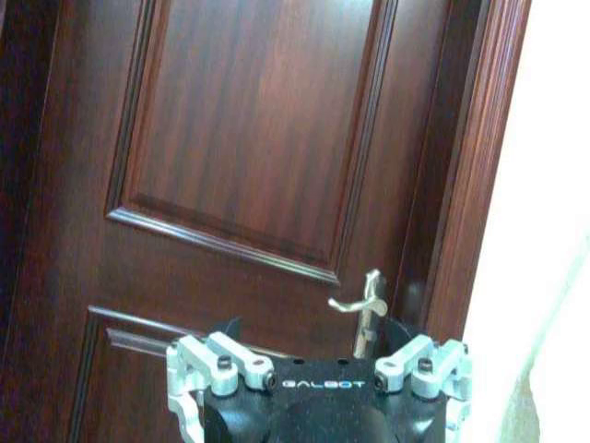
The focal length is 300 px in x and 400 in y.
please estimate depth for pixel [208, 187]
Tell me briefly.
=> Pixel [208, 187] has a depth from the camera of 55 centimetres.
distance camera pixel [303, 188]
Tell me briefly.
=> Pixel [303, 188] is at a depth of 58 centimetres.
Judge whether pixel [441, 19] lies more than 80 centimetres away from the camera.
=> no
